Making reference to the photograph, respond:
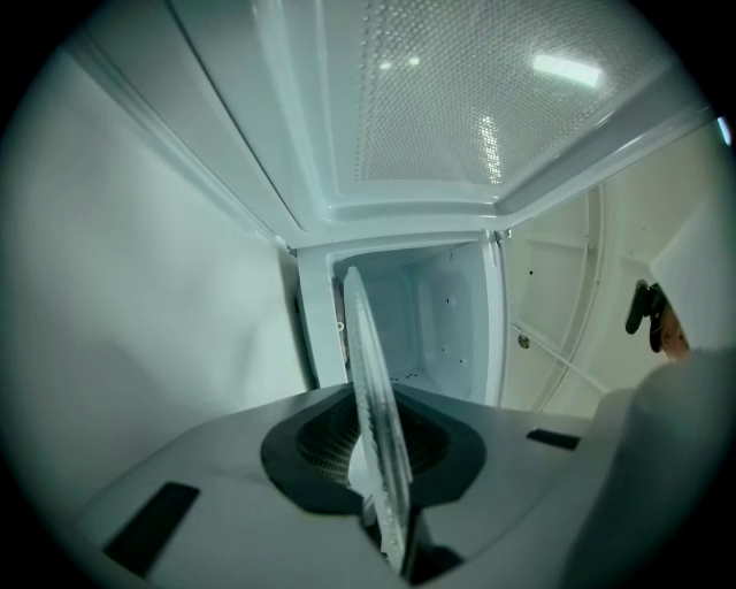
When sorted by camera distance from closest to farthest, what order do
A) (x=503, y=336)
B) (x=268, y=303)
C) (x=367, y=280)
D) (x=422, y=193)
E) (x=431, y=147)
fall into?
(x=431, y=147)
(x=422, y=193)
(x=268, y=303)
(x=503, y=336)
(x=367, y=280)

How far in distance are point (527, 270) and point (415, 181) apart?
3505 mm

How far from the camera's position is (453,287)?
268 mm

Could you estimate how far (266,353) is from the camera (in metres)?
0.121

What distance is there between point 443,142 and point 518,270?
11.829ft

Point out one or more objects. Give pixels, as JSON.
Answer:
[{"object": "plate", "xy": [375, 402]}]

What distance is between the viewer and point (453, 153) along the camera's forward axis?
0.072m

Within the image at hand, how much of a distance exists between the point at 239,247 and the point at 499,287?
261 millimetres

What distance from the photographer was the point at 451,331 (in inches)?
12.20

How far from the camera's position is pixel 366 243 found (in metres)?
0.163

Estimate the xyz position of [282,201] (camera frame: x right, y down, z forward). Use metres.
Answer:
(-0.049, -0.052, 0.083)

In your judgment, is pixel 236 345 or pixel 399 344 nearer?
pixel 236 345

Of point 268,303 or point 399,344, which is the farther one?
point 399,344

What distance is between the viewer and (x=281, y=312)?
6.12 inches

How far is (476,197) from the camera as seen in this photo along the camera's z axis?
11.3cm

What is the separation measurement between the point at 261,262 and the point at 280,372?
9.5 cm

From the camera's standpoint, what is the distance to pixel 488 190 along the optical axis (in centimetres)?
10.4

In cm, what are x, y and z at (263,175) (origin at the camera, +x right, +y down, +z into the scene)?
(-4.8, -5.4, 6.1)
